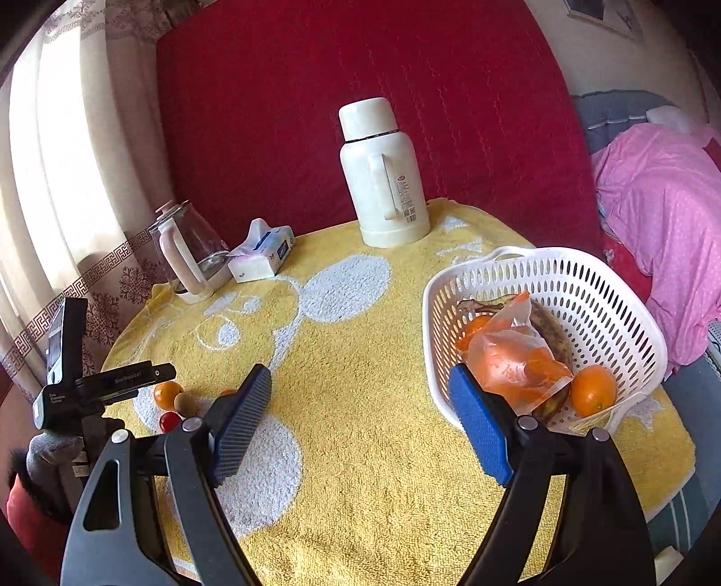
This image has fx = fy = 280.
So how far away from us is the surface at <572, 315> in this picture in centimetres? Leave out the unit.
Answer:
19.8
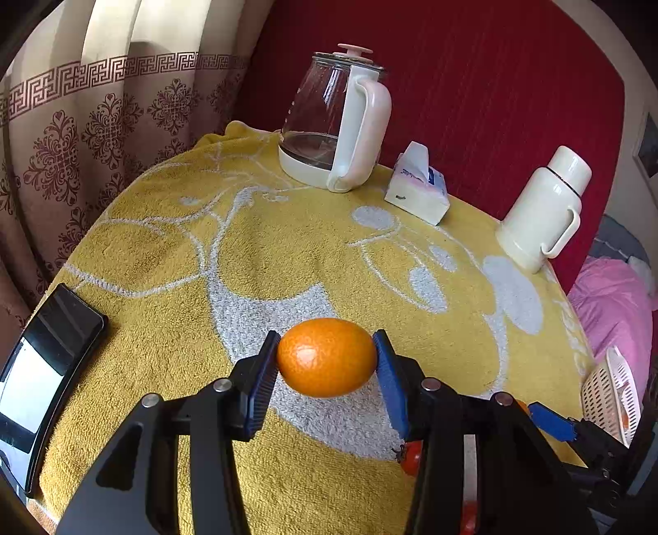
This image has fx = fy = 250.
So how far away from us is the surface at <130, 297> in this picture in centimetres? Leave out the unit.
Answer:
14.9
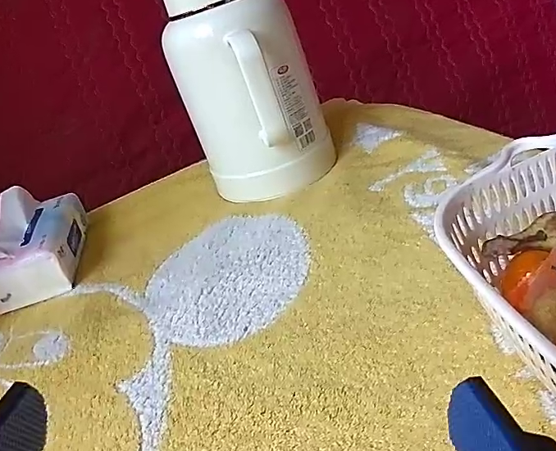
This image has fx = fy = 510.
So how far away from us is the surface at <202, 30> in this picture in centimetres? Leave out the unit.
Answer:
40.0
